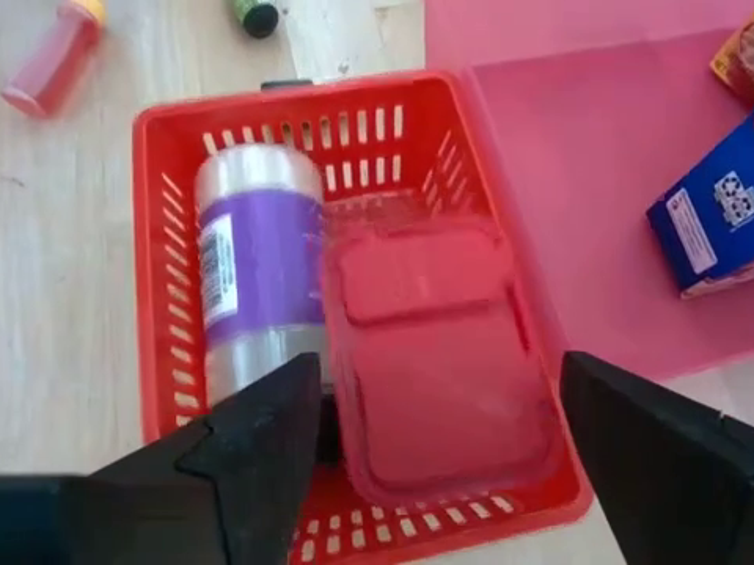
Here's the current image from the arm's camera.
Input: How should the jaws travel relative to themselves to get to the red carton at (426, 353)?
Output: 0.1 inches to the left, 0.0 inches up, 0.3 inches forward
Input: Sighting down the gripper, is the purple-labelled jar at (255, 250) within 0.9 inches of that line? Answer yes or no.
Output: no
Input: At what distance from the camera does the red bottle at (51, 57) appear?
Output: approximately 9.1 inches
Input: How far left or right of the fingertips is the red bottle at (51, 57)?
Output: 6.6 inches to the left
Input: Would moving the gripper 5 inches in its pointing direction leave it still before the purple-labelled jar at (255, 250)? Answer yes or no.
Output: no
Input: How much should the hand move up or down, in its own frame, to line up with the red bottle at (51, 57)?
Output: 2.9 inches up
